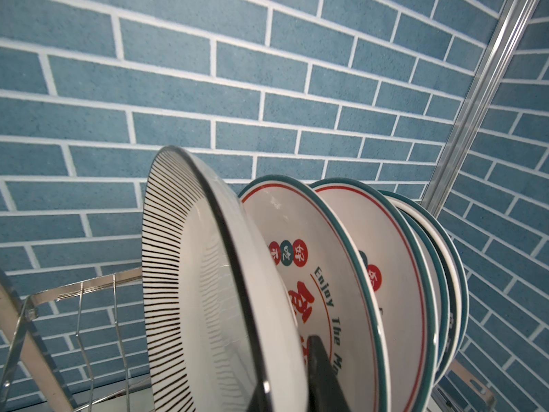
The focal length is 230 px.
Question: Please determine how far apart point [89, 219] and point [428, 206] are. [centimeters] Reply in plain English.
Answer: ~64.2 centimeters

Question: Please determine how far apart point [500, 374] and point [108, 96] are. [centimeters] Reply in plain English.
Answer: ~76.8 centimeters

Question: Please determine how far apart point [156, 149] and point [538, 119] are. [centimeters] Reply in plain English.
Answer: ~60.3 centimeters

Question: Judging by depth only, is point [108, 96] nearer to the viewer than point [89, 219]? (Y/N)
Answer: Y.

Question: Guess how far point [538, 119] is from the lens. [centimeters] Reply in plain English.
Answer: Around 36.1 centimeters.

